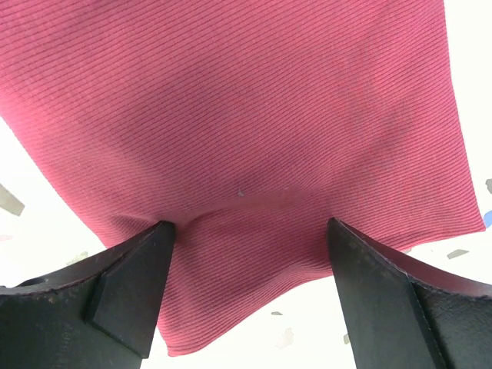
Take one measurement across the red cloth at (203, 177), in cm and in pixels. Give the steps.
Actual size ≈ 20.5 cm
Edge pixels: (47, 177), (470, 177)
Size in pixels = 470 - 47 = 423 px
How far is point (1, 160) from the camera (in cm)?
13.1
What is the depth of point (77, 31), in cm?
10.6
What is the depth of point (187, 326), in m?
0.14
